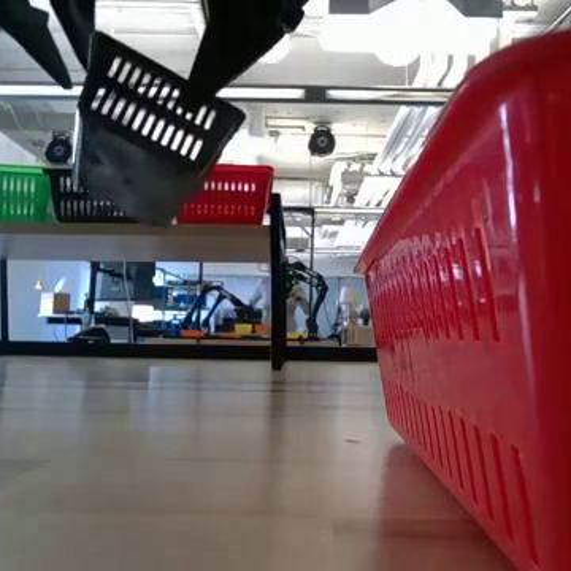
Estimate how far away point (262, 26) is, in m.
0.324
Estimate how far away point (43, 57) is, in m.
0.402
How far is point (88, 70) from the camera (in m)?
0.406
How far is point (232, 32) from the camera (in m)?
0.342
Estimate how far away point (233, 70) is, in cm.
34.8
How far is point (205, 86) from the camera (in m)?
0.352
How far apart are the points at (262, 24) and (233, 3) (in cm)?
2.1
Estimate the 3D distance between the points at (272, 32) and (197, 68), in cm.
5.7
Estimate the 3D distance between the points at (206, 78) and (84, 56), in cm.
12.0
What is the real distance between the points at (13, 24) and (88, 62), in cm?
5.8
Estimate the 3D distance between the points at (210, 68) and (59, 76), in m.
0.145
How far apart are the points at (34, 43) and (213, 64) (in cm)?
15.8
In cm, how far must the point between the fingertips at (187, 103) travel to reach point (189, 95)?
0.7
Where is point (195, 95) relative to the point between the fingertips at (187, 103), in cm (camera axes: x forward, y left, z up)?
-0.6, -0.7, 0.3
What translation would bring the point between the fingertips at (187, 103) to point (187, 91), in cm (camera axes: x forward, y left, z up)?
-0.8, -0.2, 0.6
